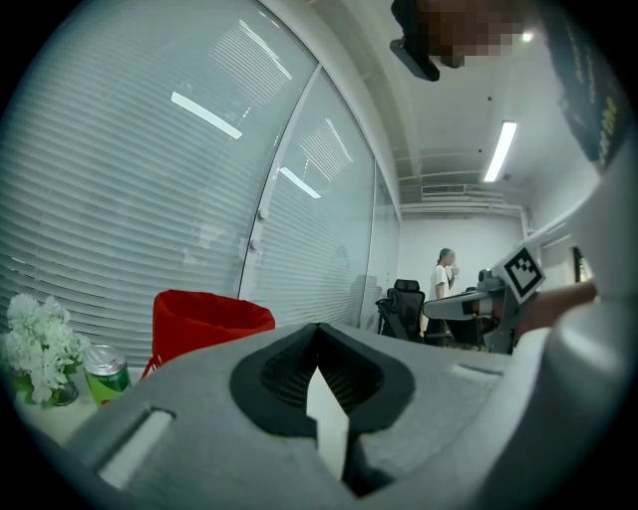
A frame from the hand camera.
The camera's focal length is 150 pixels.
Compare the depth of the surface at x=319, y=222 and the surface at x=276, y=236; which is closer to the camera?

The surface at x=276, y=236.

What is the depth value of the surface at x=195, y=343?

Approx. 11.2 centimetres.

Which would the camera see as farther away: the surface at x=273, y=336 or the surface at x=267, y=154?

The surface at x=267, y=154.

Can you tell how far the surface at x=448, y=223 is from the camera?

Approx. 277.2 centimetres.

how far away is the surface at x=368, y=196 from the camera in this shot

Approx. 125.9 centimetres.

